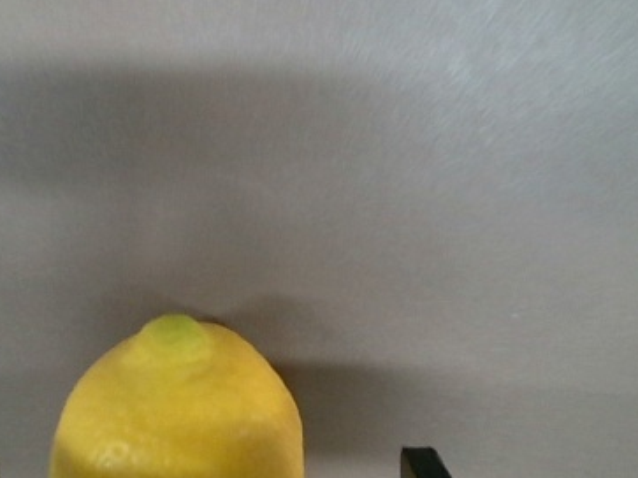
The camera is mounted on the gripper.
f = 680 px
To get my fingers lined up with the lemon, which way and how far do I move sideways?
0.004 meters left

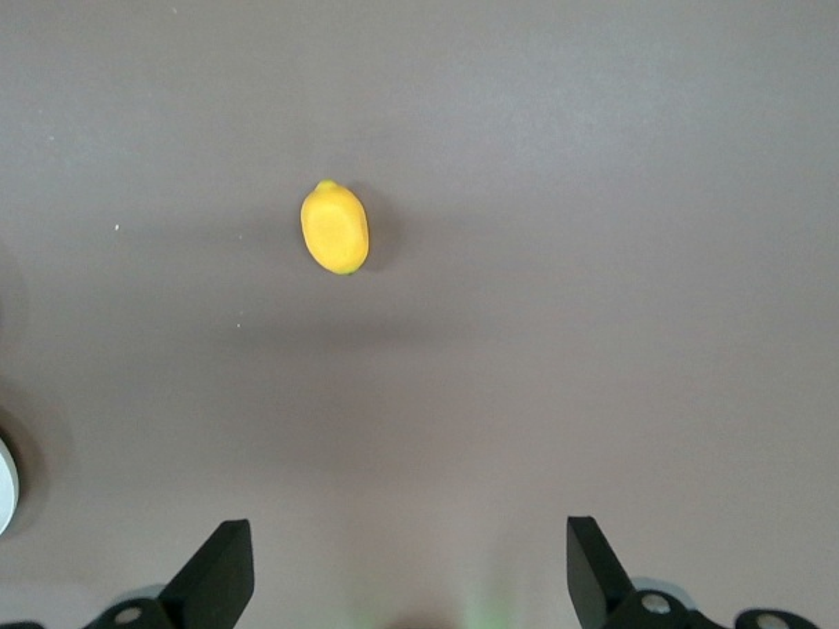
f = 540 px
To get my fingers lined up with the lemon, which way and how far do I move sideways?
0.090 meters left

